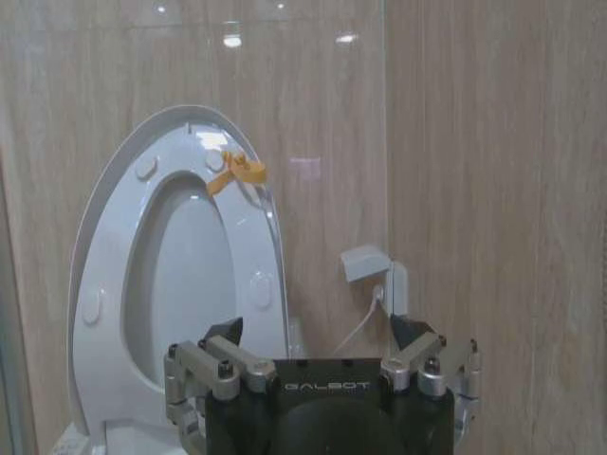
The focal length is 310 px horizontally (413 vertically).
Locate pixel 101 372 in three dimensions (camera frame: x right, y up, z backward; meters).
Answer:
(-0.353, -0.184, -0.528)

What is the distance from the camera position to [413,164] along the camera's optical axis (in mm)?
698

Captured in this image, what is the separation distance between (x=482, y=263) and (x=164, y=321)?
22.01 inches

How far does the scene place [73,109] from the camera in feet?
2.720

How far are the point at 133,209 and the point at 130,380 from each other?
0.229 metres

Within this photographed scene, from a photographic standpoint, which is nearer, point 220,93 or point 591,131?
point 591,131

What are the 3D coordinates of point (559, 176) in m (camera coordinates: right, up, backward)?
(0.271, 0.043, -0.325)

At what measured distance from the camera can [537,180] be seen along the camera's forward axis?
0.352 m

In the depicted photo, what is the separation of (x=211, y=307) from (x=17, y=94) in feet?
2.431

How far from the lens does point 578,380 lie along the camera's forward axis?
0.309 metres

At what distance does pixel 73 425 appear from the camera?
23.84 inches

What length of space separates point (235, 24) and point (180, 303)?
57.8 centimetres

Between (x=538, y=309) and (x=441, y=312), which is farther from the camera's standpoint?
(x=441, y=312)

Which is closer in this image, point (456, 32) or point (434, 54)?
point (456, 32)

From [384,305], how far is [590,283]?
1.701 ft

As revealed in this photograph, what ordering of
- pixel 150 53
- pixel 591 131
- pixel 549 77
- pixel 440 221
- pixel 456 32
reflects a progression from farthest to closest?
pixel 150 53
pixel 440 221
pixel 456 32
pixel 549 77
pixel 591 131

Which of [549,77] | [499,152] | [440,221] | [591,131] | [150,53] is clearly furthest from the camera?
[150,53]

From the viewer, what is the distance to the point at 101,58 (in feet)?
2.686

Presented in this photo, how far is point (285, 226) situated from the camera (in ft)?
2.900

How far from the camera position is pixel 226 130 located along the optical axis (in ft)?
1.989

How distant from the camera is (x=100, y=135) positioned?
838 millimetres

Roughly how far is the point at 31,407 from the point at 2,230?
37.9cm

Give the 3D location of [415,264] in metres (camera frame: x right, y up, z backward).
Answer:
(0.254, -0.058, -0.704)
